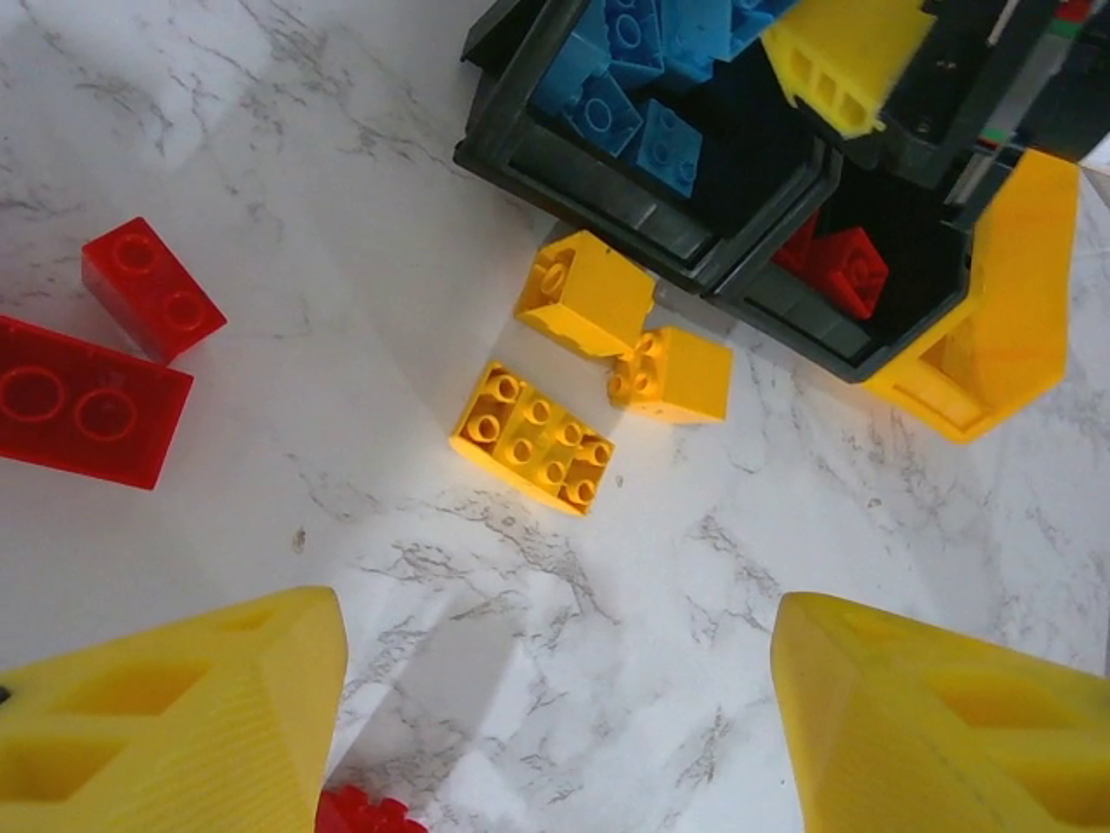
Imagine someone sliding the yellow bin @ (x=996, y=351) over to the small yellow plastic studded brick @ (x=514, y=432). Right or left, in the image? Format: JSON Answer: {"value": "left"}
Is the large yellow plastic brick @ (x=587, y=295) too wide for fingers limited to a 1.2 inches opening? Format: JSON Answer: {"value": true}
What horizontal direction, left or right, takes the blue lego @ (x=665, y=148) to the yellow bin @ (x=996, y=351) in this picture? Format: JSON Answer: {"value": "right"}
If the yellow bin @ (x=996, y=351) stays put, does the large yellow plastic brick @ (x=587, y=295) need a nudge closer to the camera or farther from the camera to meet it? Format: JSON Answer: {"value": "farther"}
